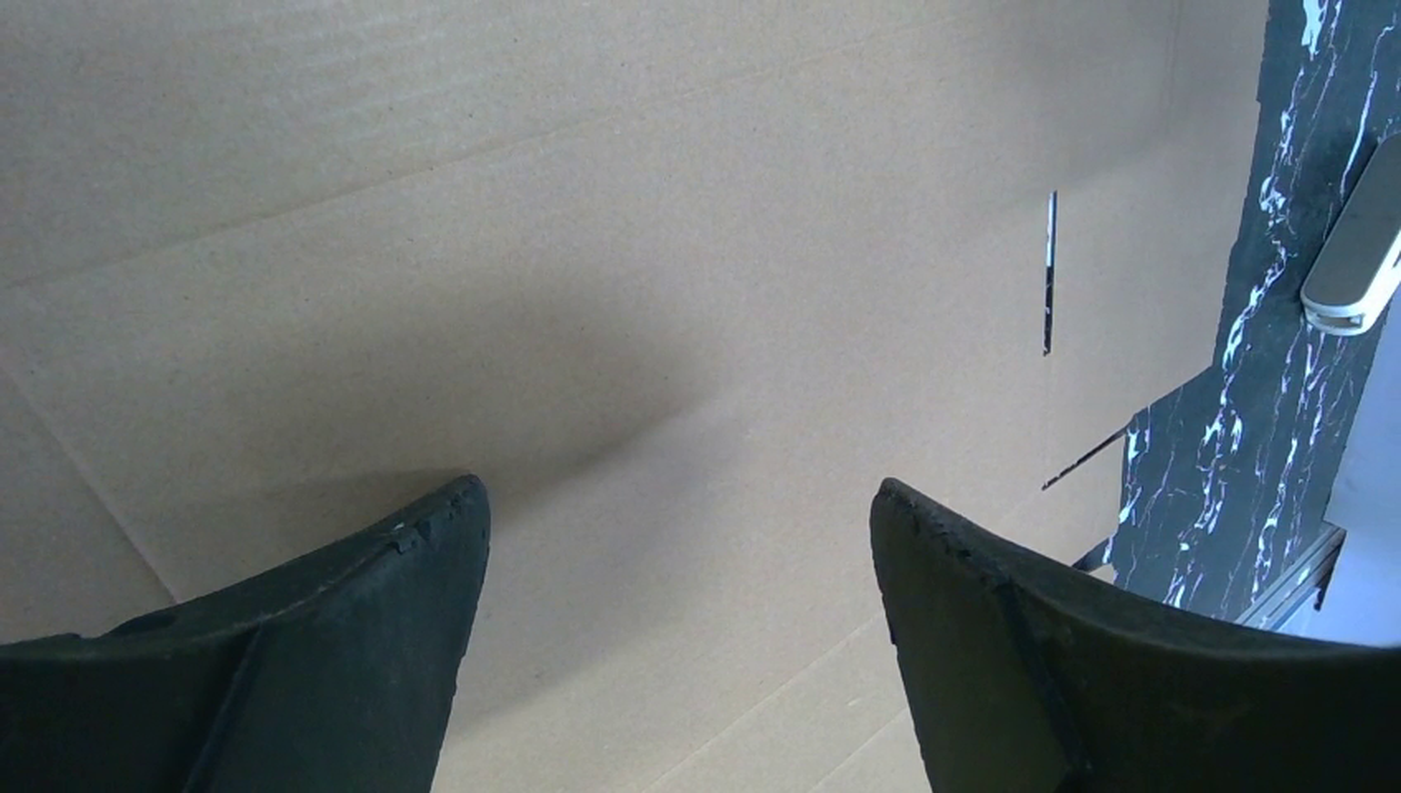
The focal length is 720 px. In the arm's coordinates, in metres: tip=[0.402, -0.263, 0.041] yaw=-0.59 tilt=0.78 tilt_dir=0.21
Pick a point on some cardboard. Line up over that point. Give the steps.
Cardboard: pixel (600, 251)
Where the gripper would land: (623, 452)
Offset right in the picture ≈ -0.005 m
Offset up in the picture ≈ 0.046 m
Picture right, in the arm's axes = (cos(yaw), sin(yaw)) = (cos(-0.59), sin(-0.59)) = (0.831, -0.556)
Picture up, in the arm's axes = (-sin(yaw), cos(yaw)) = (0.556, 0.831)
Move = offset right · picture right + offset up · picture up = -0.005 · (0.831, -0.556) + 0.046 · (0.556, 0.831) = (0.021, 0.041) m
Goal = tip + move = (0.402, -0.263) + (0.021, 0.041) = (0.423, -0.222) m
Length of the move = √(0.021² + 0.041²) = 0.046 m
Lined up already (within 0.02 m)? 0.046 ≥ 0.02, so no
